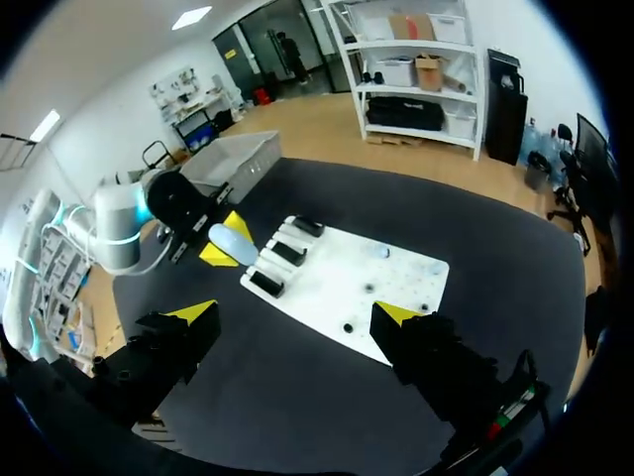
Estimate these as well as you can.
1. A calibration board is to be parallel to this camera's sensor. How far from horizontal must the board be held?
40 deg
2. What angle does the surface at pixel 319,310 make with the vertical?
89 deg
